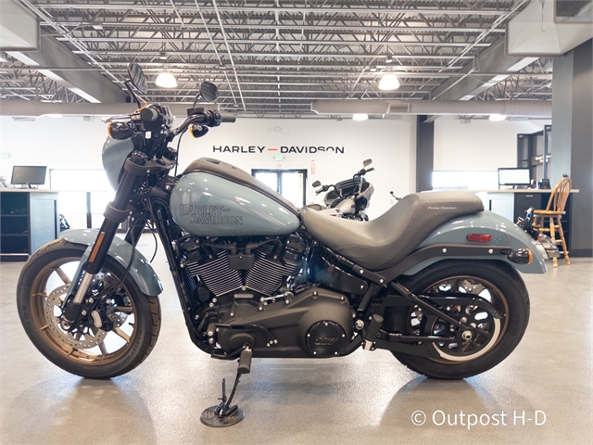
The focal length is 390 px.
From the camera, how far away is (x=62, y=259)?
1939 mm

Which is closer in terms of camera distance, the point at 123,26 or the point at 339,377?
the point at 339,377

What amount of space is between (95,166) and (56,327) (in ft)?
44.5

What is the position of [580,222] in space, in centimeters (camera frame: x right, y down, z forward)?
(486, 1, 669)

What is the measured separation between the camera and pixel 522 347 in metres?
2.42

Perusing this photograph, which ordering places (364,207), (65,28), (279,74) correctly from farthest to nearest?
(279,74), (65,28), (364,207)

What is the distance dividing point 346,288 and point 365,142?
41.9 feet

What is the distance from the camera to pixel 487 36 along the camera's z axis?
813 centimetres

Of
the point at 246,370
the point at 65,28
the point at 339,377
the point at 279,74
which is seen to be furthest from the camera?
the point at 279,74

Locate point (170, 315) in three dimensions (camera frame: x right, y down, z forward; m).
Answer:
(-1.02, 0.75, 3.17)

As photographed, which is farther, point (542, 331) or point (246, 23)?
point (246, 23)

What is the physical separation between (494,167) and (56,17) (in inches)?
545

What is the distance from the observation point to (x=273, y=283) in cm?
174

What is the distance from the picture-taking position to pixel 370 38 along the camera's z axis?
8.34 metres

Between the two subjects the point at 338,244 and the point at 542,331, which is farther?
the point at 542,331

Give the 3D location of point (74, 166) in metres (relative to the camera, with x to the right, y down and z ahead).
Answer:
(-7.86, -1.99, 13.86)

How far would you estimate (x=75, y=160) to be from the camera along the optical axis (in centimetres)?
1386

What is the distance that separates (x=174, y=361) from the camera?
222 cm

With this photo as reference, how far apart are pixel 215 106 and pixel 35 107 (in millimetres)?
4953

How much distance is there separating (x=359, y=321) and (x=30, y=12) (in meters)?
7.92

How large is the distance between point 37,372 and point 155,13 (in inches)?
275

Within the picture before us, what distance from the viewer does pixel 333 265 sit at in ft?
5.77

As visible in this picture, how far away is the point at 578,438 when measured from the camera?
150 centimetres
